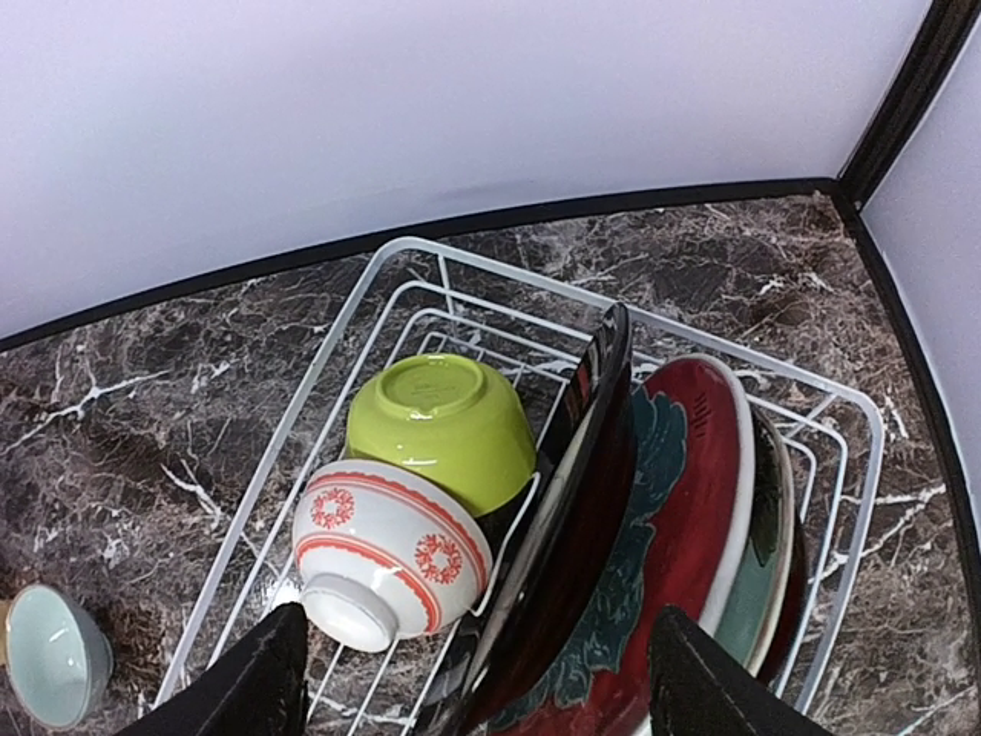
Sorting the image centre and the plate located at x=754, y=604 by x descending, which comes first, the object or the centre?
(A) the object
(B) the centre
(A) the object
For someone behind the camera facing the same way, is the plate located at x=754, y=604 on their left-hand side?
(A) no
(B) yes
(A) no
